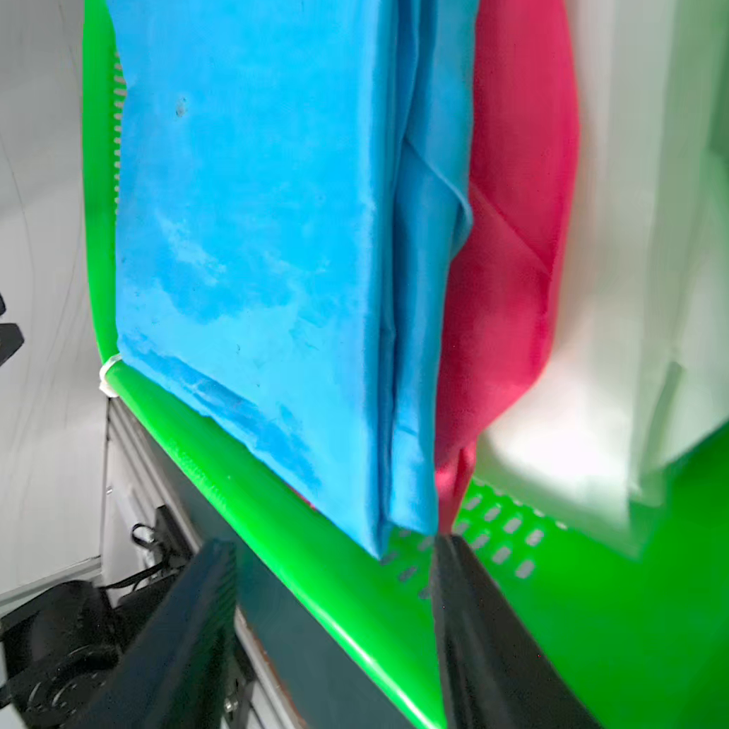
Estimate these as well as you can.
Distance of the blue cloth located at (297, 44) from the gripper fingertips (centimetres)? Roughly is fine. ~13 centimetres
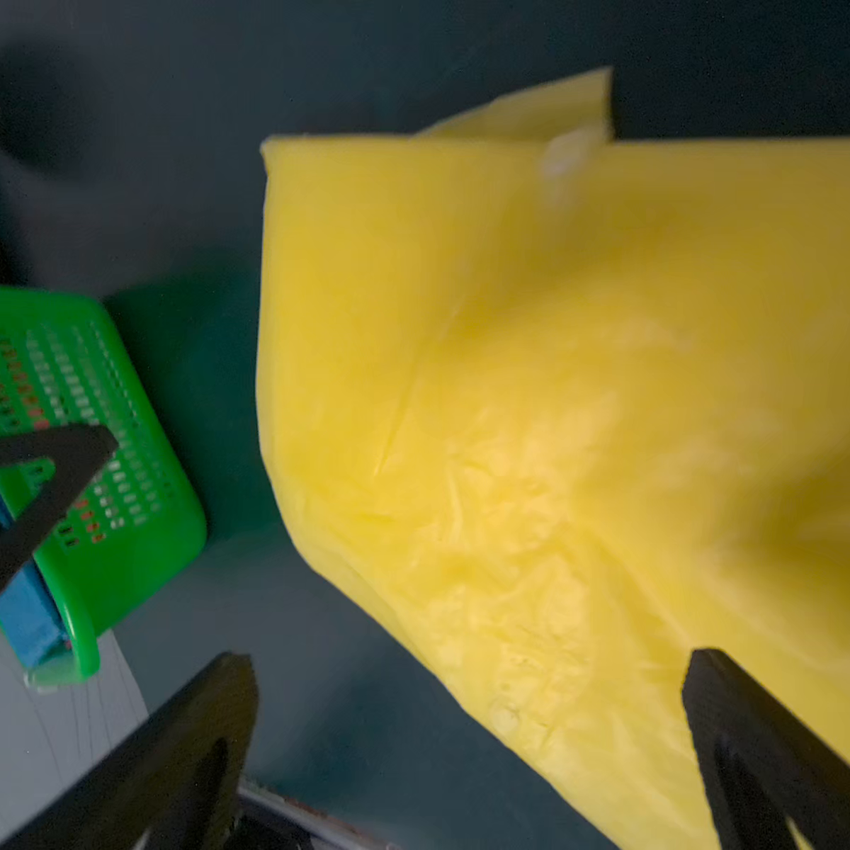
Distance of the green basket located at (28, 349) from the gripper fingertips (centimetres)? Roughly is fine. ~34 centimetres
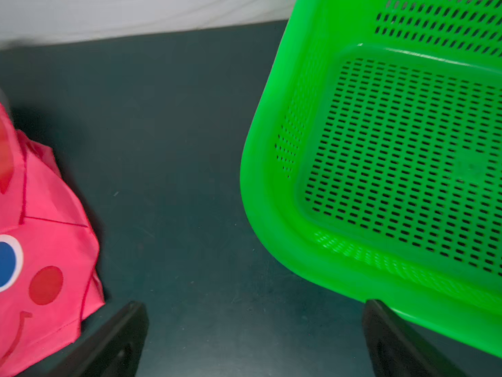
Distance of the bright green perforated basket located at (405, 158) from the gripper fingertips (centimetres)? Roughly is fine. ~23 centimetres
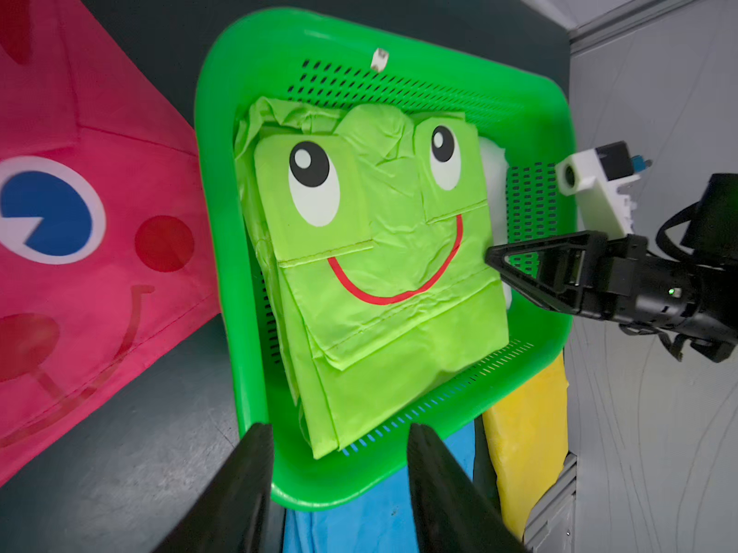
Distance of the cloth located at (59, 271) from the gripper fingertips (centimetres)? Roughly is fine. ~18 centimetres
